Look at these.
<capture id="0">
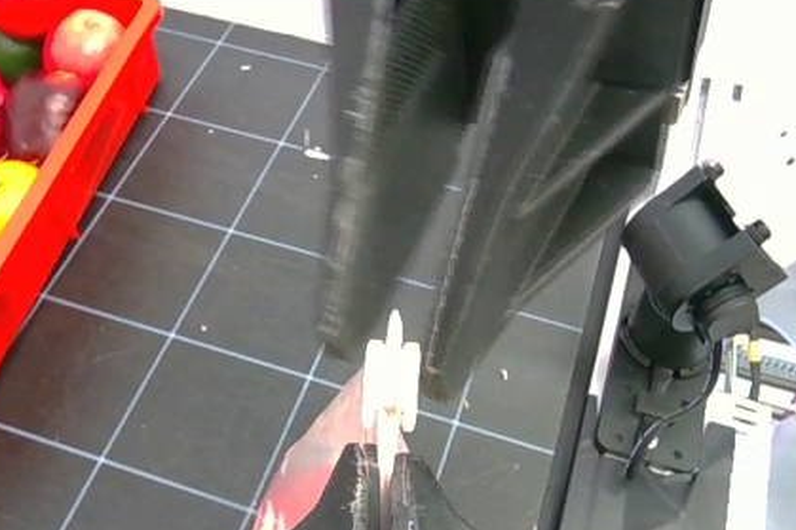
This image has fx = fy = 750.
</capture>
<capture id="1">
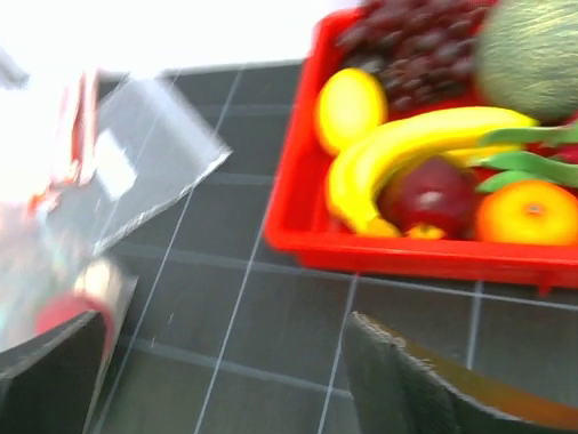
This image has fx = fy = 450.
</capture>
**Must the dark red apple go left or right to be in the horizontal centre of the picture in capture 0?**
Right.

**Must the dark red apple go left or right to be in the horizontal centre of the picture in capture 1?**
Left.

